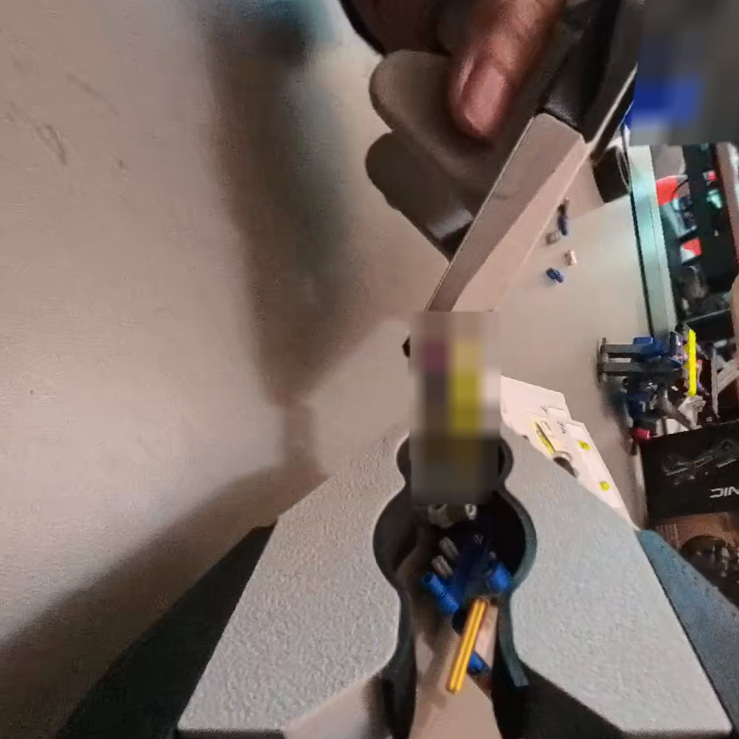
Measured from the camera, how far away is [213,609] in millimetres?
78

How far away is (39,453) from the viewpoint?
0.114m

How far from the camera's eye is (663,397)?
385 millimetres

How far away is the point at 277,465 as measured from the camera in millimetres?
153

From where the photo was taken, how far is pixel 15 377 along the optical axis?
0.116m

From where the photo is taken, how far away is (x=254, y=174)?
0.594 feet

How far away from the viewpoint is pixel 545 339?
32.8 centimetres

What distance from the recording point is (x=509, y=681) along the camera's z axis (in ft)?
0.207

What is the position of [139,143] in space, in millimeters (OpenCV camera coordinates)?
(-53, -51, 154)

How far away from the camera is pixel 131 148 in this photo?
0.152 meters
